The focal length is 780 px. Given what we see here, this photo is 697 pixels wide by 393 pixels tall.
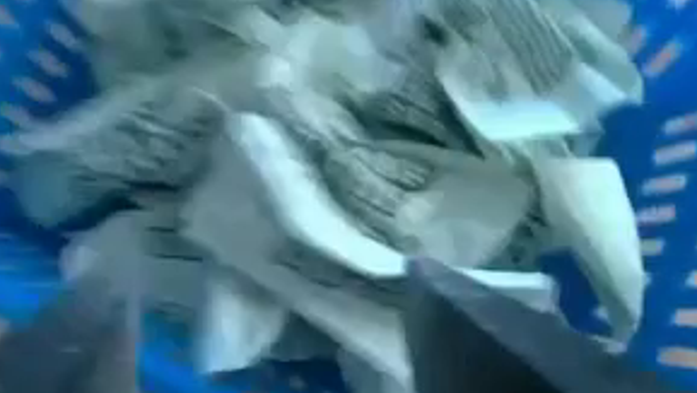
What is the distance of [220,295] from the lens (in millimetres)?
136

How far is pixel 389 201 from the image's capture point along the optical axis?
0.134m

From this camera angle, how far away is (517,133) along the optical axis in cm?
13.1

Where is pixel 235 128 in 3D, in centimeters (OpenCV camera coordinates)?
(-1.9, -1.1, 13.1)

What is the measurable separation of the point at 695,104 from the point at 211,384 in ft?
0.354

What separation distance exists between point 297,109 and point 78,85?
6.1cm

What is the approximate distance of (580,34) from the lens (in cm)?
14.3

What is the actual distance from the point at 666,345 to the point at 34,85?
12.9cm

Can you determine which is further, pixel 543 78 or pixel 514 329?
pixel 543 78

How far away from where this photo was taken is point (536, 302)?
12.6cm

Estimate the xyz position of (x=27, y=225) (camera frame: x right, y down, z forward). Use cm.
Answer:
(-6.9, 0.7, 16.1)

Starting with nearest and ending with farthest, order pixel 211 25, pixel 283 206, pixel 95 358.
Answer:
1. pixel 95 358
2. pixel 283 206
3. pixel 211 25

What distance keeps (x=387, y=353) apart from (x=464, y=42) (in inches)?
2.21

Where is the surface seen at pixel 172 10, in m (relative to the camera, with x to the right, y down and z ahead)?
(-0.035, -0.037, 0.152)

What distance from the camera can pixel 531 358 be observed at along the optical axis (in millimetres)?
79

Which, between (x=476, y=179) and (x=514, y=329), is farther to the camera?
(x=476, y=179)

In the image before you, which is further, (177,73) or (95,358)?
(177,73)

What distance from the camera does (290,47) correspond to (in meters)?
0.144

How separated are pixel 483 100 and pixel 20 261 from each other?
0.087m

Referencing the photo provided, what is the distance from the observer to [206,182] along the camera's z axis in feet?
0.469

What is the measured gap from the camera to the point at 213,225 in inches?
5.48

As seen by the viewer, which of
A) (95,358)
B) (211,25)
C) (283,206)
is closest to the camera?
(95,358)
